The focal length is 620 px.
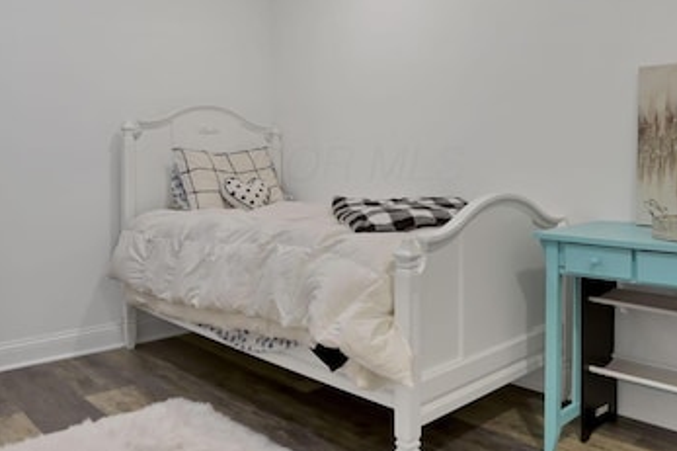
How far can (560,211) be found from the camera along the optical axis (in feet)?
8.94

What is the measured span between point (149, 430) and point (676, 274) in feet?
6.28

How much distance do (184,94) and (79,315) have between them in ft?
4.68

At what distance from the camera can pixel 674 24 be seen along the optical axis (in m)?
2.34

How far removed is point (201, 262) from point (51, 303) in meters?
1.09

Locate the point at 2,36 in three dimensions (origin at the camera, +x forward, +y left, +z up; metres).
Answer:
(3.08, 1.71, 0.97)

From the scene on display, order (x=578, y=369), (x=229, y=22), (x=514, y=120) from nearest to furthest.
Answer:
(x=578, y=369), (x=514, y=120), (x=229, y=22)

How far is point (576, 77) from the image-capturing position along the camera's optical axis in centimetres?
263

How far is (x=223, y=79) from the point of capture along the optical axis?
400cm

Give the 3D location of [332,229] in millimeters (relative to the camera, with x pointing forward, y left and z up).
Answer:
(2395, 22, -8)

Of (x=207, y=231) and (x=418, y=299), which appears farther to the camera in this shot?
(x=207, y=231)

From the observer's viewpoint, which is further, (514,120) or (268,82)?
(268,82)

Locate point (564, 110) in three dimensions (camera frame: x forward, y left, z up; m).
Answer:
(2.69, -1.00, 0.51)

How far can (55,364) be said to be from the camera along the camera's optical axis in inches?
131

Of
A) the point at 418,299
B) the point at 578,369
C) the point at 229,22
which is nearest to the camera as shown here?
the point at 418,299

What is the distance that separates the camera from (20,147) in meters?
3.19

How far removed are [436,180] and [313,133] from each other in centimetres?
106

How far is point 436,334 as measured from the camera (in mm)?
2125

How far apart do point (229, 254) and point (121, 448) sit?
0.82 m

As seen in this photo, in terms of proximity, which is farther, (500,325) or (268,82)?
(268,82)

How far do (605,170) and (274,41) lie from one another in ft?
8.19

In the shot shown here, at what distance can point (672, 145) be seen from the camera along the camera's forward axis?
7.71 feet

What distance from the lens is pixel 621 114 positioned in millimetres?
2510
